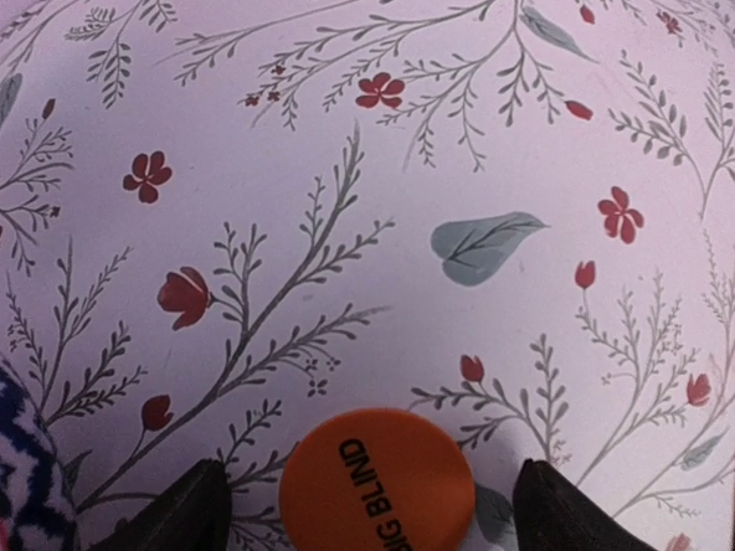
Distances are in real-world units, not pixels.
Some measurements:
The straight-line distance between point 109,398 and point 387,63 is 128 mm.
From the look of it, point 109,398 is 100 mm from the camera.
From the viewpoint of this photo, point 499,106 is 117 mm away.
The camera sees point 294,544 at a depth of 90 mm.
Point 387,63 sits 119 mm from the camera.
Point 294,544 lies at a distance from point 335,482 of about 21 mm.
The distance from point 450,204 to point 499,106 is 37 mm.
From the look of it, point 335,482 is 93 mm from the camera.
